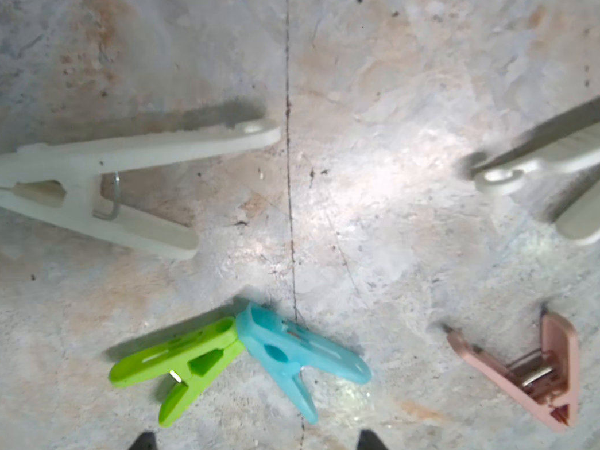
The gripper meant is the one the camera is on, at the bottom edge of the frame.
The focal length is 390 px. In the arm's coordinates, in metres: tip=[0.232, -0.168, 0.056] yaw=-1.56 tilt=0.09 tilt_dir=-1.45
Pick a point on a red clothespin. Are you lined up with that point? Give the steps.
Red clothespin: at (541, 380)
Spot straight below the gripper: (245, 331)
Gap right in the picture ≈ 0.127 m
Gap up in the picture ≈ -0.040 m
Picture right, in the arm's axes = (cos(yaw), sin(yaw)) = (cos(-1.56), sin(-1.56)) = (0.011, -1.000)
Picture up, in the arm's axes = (-sin(yaw), cos(yaw)) = (1.000, 0.011)
Move = gap right · picture right + gap up · picture up = 0.127 · (0.011, -1.000) + (-0.040) · (1.000, 0.011) = (-0.039, -0.127) m
Goal = tip + move = (0.232, -0.168) + (-0.039, -0.127) = (0.193, -0.295) m
Distance to move = √((-0.039)² + (-0.127)²) = 0.133 m
Lined up (within 0.02 m)? 0.133 ≥ 0.02, so no
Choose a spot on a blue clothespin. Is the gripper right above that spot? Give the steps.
Blue clothespin: at (288, 349)
Spot straight below the gripper: (245, 331)
Gap right in the picture ≈ 0.015 m
Gap up in the picture ≈ -0.008 m
Picture right, in the arm's axes = (cos(yaw), sin(yaw)) = (cos(-1.56), sin(-1.56)) = (0.011, -1.000)
Picture up, in the arm's axes = (-sin(yaw), cos(yaw)) = (1.000, 0.011)
Move = gap right · picture right + gap up · picture up = 0.015 · (0.011, -1.000) + (-0.008) · (1.000, 0.011) = (-0.008, -0.015) m
Goal = tip + move = (0.232, -0.168) + (-0.008, -0.015) = (0.224, -0.183) m
Distance to move = √((-0.008)² + (-0.015)²) = 0.017 m
Lined up (within 0.02 m)? 0.017 < 0.02, so yes
